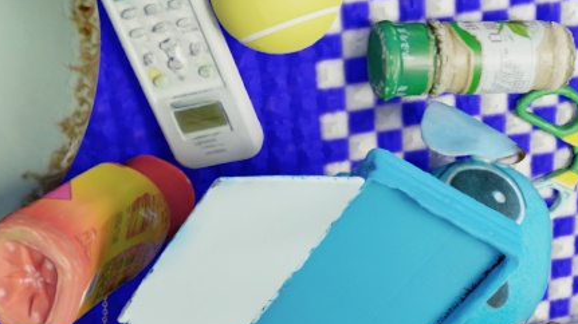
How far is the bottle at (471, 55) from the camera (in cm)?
66.1
